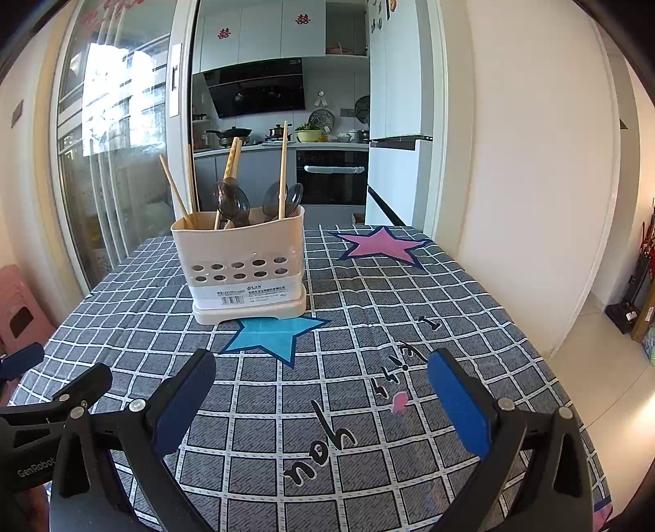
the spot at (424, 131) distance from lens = 55.1 centimeters
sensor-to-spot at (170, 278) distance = 41.2 centimeters
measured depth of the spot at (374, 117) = 112.1 centimeters
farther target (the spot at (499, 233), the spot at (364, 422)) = the spot at (499, 233)
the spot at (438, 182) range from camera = 49.5 centimeters
